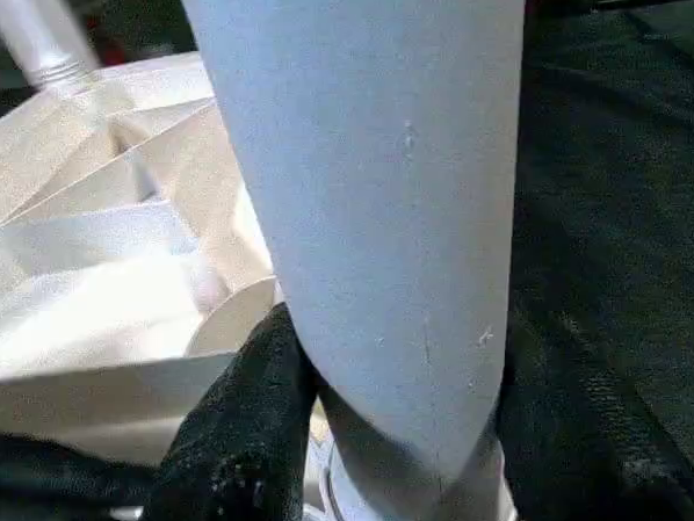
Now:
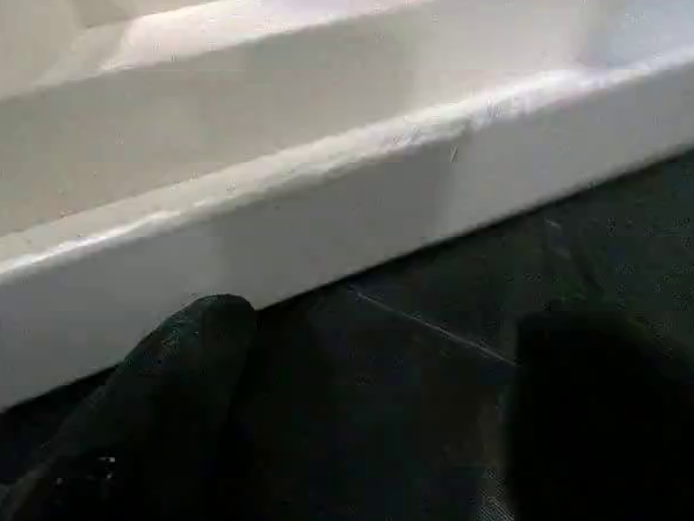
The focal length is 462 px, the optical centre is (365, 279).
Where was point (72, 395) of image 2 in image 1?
out of view
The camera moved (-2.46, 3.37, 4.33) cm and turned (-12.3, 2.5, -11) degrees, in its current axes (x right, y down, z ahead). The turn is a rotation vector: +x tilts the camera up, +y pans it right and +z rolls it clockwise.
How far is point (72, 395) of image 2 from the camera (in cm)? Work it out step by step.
Match in image 1: out of view, so can't triangulate
Depth ≈ 12.1 cm
